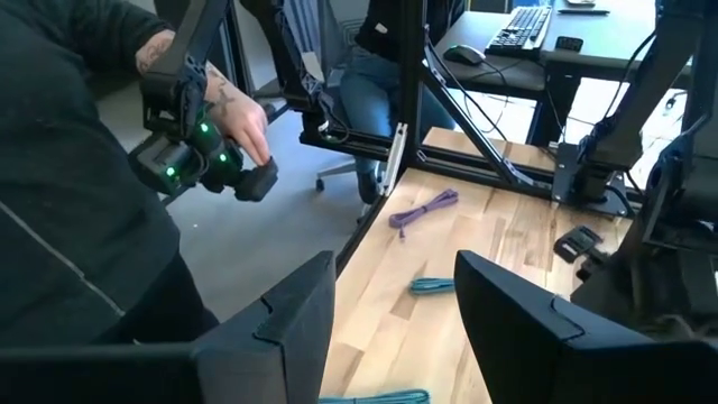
Looking through the camera, pixel column 324, row 328 is about 0.09 m away.
A straight line from pixel column 324, row 328 to pixel column 346, row 131 would be 0.84 m long.
Comparing pixel column 451, row 216 with pixel column 362, row 317, the object at greater depth is pixel column 451, row 216.
From where the picture was taken, pixel column 440, row 244 is about 0.65 m away.
The picture puts pixel column 517, row 284 at a depth of 0.08 m.
The distance separating pixel column 451, row 216 and pixel column 440, row 244 is roughly 0.08 m.
